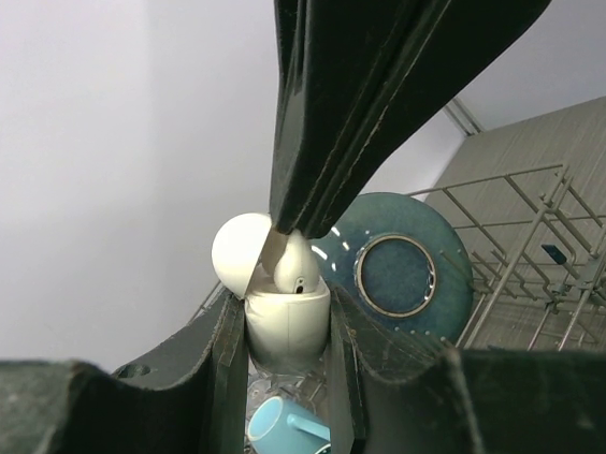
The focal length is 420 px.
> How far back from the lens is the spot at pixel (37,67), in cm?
approx. 62 cm
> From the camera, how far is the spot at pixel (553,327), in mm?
approx. 433 mm
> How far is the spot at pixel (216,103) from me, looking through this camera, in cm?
approx. 72 cm
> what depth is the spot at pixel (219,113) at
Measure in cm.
approx. 73 cm
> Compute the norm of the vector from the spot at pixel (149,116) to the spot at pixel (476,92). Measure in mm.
approx. 632 mm
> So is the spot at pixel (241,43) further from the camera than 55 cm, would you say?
yep
